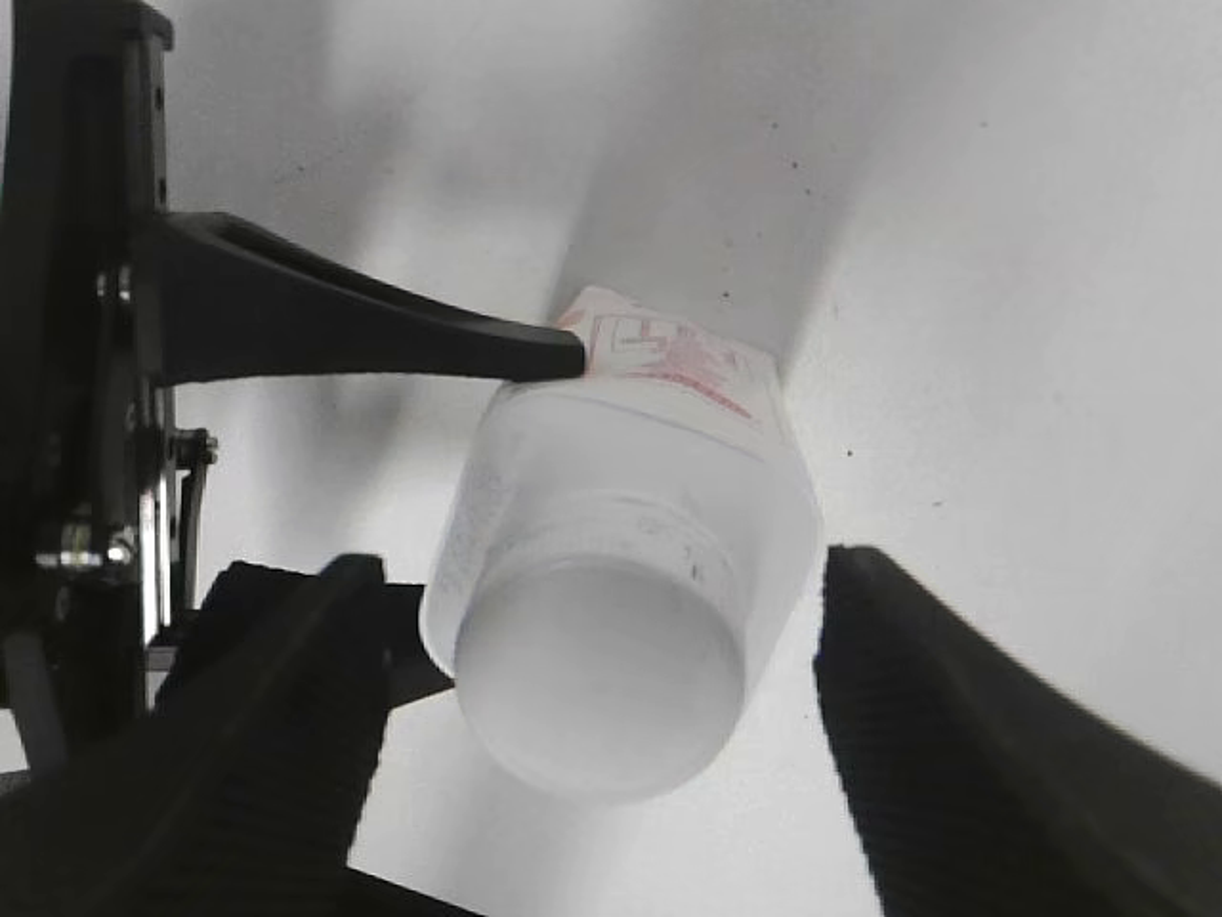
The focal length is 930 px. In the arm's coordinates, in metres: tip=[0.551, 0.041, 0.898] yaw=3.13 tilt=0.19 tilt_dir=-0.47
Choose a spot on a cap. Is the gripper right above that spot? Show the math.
Cap: pixel (598, 675)
Where the gripper would land: (606, 620)
Error right in the image: about 0.000 m
Error up in the image: about -0.004 m
Image right, in the arm's axes = (cos(yaw), sin(yaw)) = (cos(3.13), sin(3.13)) = (-1.000, 0.012)
Image up, in the arm's axes = (-sin(yaw), cos(yaw)) = (-0.012, -1.000)
Move = error right * image right + error up * image up = 0.000 * (-1.000, 0.012) + (-0.004) * (-0.012, -1.000) = (0.000, 0.004) m
Target = tip + move = (0.551, 0.041) + (0.000, 0.004) = (0.551, 0.045) m
Distance to move = sqrt(0.000^2 + 0.004^2) = 0.004 m
Lined up (within 0.02 m)? 0.004 < 0.02, so yes
